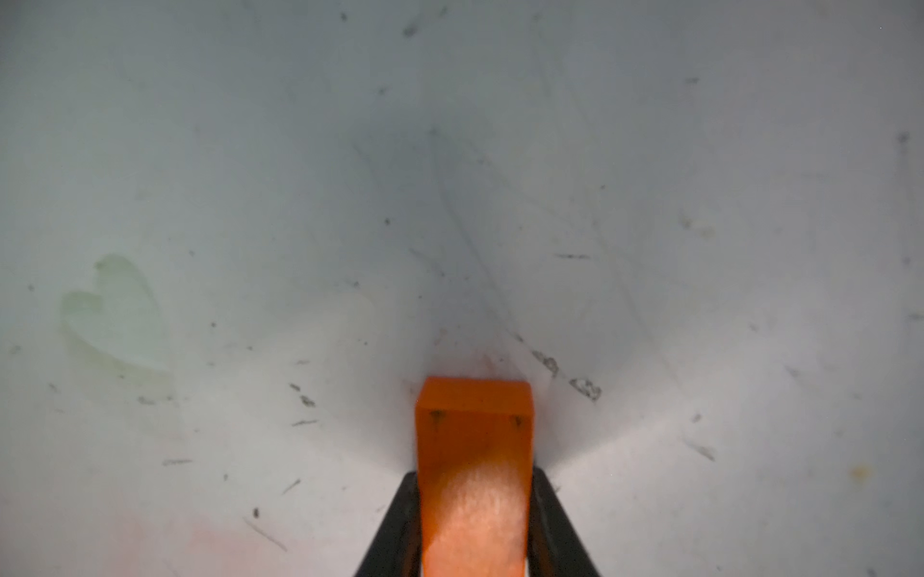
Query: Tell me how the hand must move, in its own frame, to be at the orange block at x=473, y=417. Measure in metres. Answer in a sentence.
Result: The gripper-frame move from the fingertips to the orange block at x=473, y=417 is 0.001 m right, 0.032 m up and 0.007 m back.
